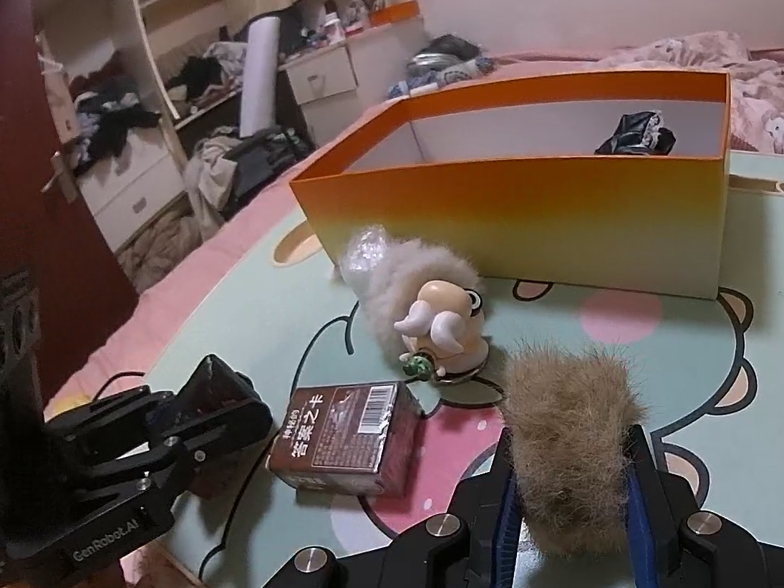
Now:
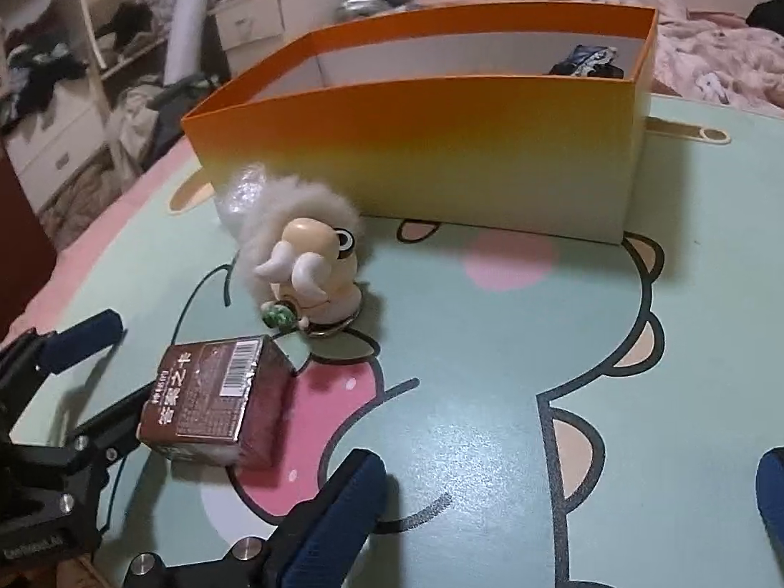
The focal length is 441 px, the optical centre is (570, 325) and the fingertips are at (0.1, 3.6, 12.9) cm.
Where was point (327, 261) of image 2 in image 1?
[463, 319]
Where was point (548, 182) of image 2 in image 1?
[651, 247]
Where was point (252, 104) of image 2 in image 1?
[362, 173]
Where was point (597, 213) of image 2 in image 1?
[695, 273]
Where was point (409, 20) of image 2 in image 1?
[499, 89]
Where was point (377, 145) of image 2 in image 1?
[495, 215]
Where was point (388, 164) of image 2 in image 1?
[505, 231]
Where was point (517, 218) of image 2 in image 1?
[623, 278]
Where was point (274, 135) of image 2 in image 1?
[386, 201]
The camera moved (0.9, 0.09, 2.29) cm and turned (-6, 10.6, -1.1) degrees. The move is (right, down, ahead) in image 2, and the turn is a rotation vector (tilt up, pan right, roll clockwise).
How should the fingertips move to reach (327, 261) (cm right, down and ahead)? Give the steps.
In image 1: (463, 319)
Lens distortion: too large to triangulate
Depth by eye ≈ 12.3 cm
Right of the camera ≈ -7.7 cm
Down from the camera ≈ -2.0 cm
From the fingertips = (right, down, depth) - fingertips = (-7.7, -2.0, 12.3) - (0.1, 3.6, 12.9) = (-7.8, -5.6, -0.6) cm
Between the fingers? no
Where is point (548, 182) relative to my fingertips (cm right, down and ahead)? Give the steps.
In image 1: (651, 247)
Lens distortion: too large to triangulate
Depth by eye ≈ 15.2 cm
Right of the camera ≈ -0.8 cm
Down from the camera ≈ -5.1 cm
From the fingertips = (right, down, depth) - fingertips = (-0.8, -5.1, 15.2) - (0.1, 3.6, 12.9) = (-0.9, -8.7, 2.3) cm
Between the fingers? no
